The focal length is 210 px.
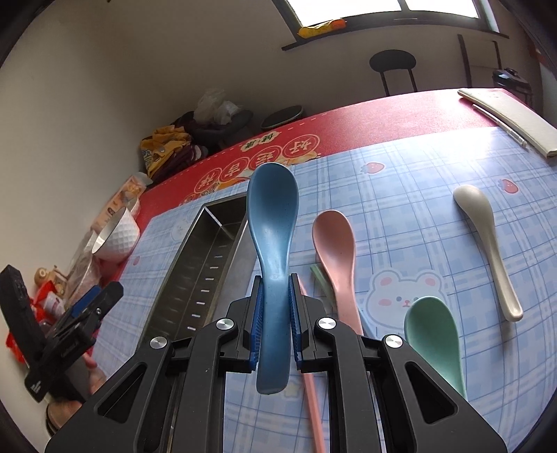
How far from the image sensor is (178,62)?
0.857m

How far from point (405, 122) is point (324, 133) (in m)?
0.149

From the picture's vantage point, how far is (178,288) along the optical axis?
0.226 metres

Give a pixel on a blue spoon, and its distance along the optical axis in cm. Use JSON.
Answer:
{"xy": [273, 230], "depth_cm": 13.3}

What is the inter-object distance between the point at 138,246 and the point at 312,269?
41.6 centimetres

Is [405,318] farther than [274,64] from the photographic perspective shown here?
No

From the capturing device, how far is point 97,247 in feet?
1.362

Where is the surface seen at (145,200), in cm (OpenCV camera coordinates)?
(-43.9, -10.9, 63.4)

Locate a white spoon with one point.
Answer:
[487, 237]

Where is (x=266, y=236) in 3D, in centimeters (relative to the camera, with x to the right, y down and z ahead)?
(-0.5, 0.3, 12.8)

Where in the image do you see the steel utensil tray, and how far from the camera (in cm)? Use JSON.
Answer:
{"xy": [195, 275], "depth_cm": 25.3}

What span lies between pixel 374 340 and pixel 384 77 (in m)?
1.194

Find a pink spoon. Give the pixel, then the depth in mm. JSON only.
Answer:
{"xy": [334, 251], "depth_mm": 179}

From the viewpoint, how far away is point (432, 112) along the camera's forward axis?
260mm

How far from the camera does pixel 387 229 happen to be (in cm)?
17.9

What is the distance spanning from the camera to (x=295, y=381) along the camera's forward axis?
0.132m

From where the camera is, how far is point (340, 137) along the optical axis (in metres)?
0.323

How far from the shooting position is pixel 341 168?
0.875 ft

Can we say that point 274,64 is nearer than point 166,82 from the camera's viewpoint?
Yes

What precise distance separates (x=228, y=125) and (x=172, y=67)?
58.9cm

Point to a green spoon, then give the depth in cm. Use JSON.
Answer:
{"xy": [435, 335], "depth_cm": 9.6}

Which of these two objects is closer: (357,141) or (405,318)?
(405,318)
